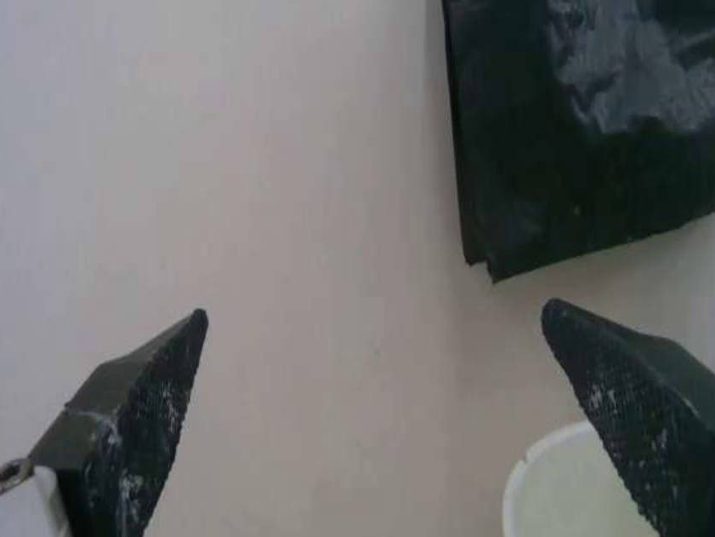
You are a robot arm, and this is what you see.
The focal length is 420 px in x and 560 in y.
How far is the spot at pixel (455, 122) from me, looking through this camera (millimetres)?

416 mm

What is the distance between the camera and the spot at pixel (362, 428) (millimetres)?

495 mm

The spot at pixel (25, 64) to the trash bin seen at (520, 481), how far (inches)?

21.3 in

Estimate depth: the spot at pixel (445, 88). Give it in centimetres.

42.1 cm

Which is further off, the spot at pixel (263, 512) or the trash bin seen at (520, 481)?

The spot at pixel (263, 512)

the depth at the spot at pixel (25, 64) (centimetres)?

38.6 cm

